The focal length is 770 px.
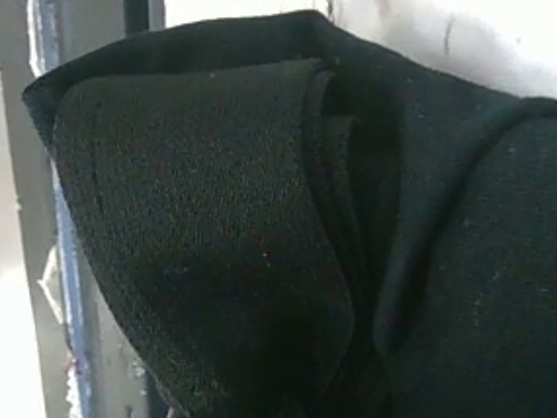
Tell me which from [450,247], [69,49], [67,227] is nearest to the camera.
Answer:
[450,247]

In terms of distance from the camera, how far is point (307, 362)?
0.389ft

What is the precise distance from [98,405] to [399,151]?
0.779ft

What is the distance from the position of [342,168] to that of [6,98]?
9.91 inches

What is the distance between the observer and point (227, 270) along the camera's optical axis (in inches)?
4.31

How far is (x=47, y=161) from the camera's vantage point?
293 mm

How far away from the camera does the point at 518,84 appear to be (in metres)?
0.106

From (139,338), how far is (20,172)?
23.3 centimetres

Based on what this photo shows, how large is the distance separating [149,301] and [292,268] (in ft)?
0.071

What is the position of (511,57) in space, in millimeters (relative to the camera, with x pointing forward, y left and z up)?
(107, -32, 20)

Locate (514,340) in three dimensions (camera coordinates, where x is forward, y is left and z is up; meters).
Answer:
(0.094, -0.029, -0.016)

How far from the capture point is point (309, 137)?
106mm

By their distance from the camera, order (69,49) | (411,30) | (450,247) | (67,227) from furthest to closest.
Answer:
(67,227) > (69,49) > (411,30) > (450,247)

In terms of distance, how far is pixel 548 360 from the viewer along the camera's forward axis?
0.298 ft

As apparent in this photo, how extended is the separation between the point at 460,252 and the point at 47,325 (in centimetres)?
27.6

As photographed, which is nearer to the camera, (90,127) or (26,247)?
(90,127)

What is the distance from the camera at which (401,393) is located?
0.113 meters

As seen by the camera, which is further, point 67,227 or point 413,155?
point 67,227

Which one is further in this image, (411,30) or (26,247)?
(26,247)

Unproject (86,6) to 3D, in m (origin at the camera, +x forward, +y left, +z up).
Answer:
(0.242, 0.058, 0.060)

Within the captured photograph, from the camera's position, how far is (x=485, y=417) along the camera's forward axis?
10.0 centimetres

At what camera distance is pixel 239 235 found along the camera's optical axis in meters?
0.107

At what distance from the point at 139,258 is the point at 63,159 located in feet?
0.058
